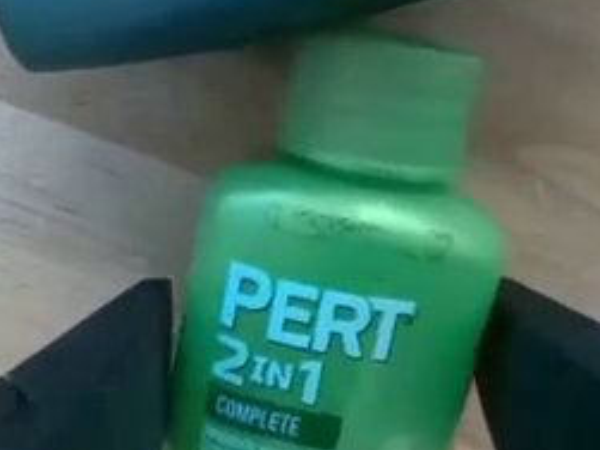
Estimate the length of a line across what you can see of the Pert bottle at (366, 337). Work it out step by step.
Real size ≈ 3.5 cm
Edges: (187, 303), (476, 358)
Size in the image = √((476 - 187)² + (358 - 303)²) = 294 px
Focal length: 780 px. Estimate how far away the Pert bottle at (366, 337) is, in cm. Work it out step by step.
Depth = focal length · real size / size in the image = 780 · 3.5 / 294 = 9.3 cm
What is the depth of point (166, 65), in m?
0.109
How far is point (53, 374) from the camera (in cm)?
7.4
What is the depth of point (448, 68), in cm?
8.8
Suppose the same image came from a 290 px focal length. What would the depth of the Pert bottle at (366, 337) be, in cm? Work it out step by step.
Depth = focal length · real size / size in the image = 290 · 3.5 / 294 = 3.5 cm
